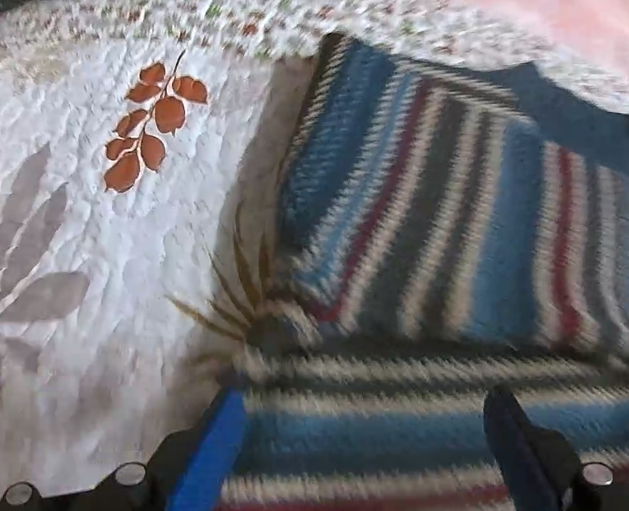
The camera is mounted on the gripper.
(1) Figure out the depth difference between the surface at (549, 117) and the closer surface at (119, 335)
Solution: 0.076 m.
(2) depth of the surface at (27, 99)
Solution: 0.238 m.
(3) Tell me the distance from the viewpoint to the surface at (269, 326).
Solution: 0.170 m.
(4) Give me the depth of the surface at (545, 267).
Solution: 0.201 m.
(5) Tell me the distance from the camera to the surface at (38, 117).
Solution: 0.233 m.
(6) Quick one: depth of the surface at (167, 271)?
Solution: 0.204 m.
